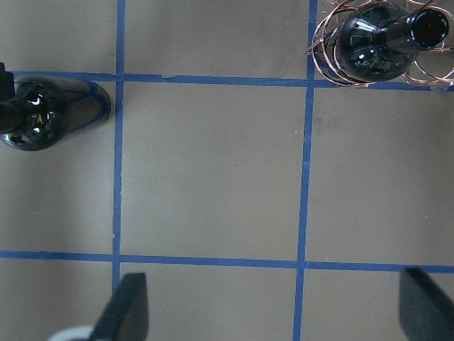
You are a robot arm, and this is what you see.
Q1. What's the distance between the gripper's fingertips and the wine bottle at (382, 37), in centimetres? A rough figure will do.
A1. approximately 24 centimetres

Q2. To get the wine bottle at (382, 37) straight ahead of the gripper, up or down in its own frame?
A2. up

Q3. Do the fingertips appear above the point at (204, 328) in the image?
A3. yes

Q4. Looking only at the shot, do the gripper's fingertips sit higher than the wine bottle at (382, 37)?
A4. no

